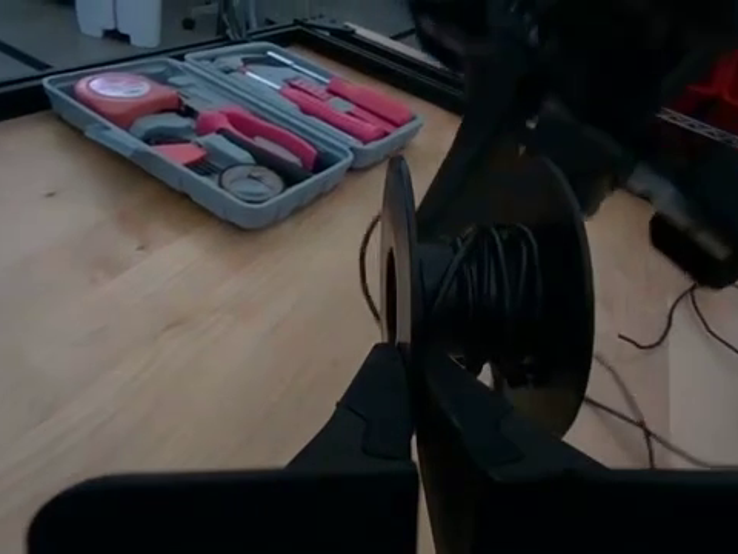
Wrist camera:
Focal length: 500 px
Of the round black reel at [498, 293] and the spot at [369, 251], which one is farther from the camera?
The spot at [369, 251]
